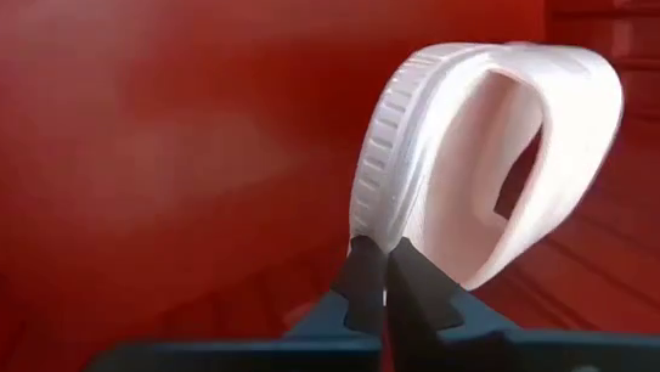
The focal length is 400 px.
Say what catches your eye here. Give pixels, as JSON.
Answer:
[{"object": "pale pink slide", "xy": [483, 157]}]

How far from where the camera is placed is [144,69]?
0.213 meters

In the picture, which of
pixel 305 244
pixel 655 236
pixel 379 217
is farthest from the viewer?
pixel 305 244

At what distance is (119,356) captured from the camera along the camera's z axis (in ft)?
0.113

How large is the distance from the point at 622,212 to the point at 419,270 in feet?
0.733

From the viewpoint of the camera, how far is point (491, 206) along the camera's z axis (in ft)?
0.475

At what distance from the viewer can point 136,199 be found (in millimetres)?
235

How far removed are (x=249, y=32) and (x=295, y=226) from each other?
128mm

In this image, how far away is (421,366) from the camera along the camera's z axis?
6.7cm

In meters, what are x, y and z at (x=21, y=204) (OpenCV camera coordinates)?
(-0.167, 0.010, 0.216)

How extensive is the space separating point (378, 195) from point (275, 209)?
0.164 meters

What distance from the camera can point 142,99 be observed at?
219 millimetres

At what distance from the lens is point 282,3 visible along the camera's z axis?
0.226 metres

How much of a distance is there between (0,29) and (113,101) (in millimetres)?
54

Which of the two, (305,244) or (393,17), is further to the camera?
(305,244)

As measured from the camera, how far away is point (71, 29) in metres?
0.196

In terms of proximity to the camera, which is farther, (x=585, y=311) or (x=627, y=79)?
(x=627, y=79)

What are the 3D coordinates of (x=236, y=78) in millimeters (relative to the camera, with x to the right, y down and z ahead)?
(-54, -63, 230)
